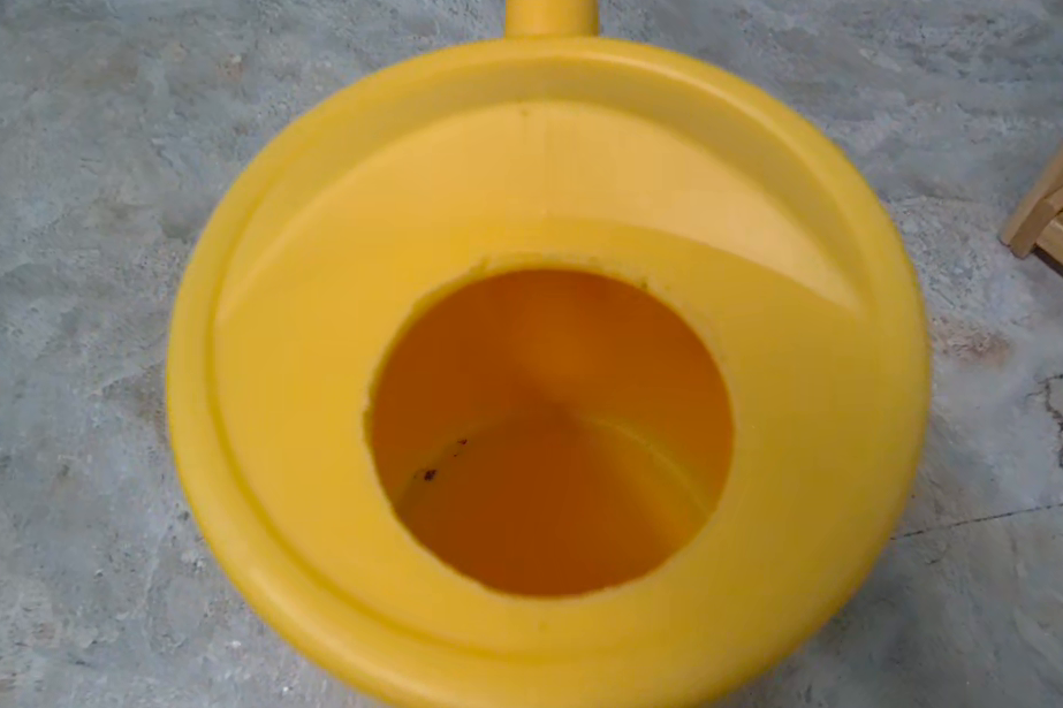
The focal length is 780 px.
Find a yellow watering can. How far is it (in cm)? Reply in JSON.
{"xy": [417, 271], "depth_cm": 10.1}
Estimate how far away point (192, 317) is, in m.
0.10
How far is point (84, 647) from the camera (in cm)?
18.9
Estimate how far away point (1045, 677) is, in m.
0.18
